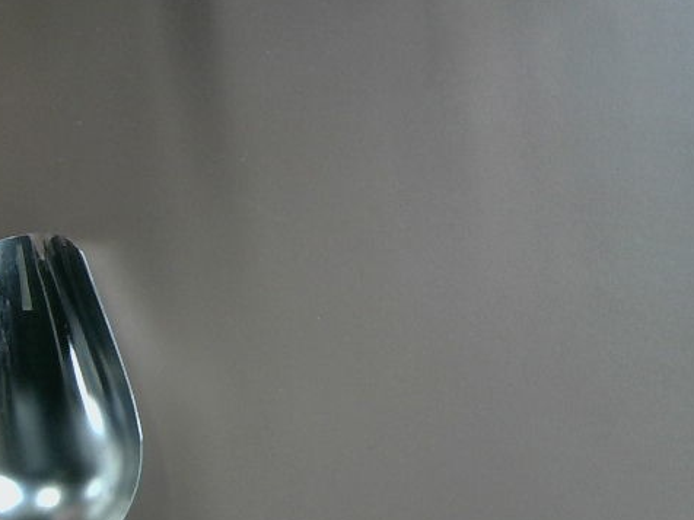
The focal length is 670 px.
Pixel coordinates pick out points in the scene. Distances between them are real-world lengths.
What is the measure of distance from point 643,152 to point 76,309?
283 millimetres

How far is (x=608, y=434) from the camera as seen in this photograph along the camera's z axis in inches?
13.67

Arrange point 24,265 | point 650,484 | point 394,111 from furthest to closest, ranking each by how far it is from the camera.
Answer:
point 650,484
point 394,111
point 24,265

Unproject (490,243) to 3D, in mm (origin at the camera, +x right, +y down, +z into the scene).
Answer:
(70, -8, 337)

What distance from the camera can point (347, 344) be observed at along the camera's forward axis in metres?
0.332

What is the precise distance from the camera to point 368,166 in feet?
1.079

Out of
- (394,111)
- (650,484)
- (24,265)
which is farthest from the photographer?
(650,484)

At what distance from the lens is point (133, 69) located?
1.036ft

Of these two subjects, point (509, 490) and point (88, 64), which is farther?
point (509, 490)

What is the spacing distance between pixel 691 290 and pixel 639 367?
0.047m

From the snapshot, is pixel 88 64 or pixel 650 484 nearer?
pixel 88 64

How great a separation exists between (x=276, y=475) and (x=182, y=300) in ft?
0.319

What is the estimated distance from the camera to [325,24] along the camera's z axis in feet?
1.061

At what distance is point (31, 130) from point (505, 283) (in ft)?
0.791

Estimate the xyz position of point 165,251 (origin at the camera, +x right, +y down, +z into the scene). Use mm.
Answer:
(-88, -4, 321)

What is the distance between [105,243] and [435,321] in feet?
0.540

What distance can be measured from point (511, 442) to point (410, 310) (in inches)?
3.27

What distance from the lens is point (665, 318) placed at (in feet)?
1.139

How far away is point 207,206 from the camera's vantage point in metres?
0.322

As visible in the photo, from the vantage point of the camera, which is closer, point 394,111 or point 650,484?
point 394,111

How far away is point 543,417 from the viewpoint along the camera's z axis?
343mm

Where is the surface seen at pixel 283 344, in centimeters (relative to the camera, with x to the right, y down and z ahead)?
(-3.1, 4.1, 32.9)

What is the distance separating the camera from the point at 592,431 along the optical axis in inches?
13.63
